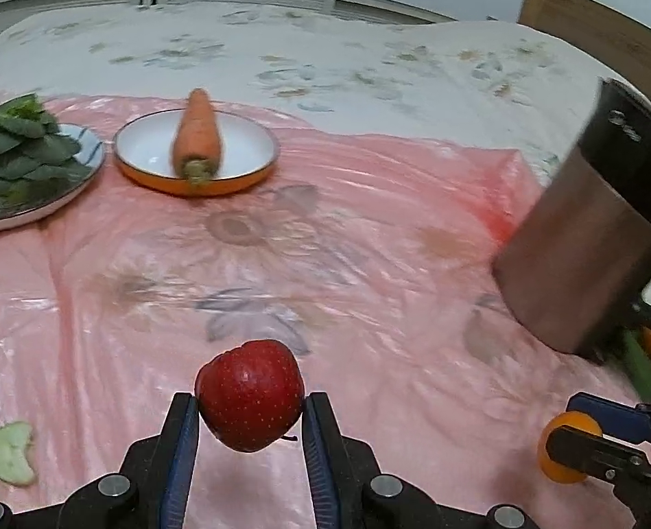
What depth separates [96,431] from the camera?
0.606 feet

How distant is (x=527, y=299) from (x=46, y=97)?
625 millimetres

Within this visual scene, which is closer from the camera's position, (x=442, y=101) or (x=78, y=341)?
(x=78, y=341)

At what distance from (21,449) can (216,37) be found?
0.900 m

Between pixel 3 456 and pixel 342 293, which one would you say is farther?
pixel 342 293

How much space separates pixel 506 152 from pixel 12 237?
536 millimetres

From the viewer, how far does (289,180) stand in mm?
418

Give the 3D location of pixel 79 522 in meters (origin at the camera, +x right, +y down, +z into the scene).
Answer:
(-0.039, 0.043, 0.052)

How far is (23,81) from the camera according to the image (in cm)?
50.3

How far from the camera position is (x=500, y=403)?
0.898 ft

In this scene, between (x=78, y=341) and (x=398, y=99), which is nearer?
(x=78, y=341)

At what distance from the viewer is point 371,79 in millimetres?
776

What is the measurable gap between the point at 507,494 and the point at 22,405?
0.961ft

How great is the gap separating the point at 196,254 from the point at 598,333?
1.224 feet

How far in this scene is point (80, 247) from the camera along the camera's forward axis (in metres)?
0.279

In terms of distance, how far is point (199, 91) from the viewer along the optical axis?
45.8 cm

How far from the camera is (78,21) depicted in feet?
2.595

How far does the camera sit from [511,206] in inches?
18.30

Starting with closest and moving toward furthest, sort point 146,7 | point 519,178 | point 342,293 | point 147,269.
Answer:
point 147,269 → point 342,293 → point 519,178 → point 146,7

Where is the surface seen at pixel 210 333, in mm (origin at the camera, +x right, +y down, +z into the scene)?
(-73, 43, 258)

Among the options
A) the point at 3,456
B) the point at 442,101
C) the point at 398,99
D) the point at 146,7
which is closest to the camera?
the point at 3,456

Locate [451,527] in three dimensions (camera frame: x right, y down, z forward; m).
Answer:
(0.026, 0.048, 0.066)

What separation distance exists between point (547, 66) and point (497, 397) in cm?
101.5
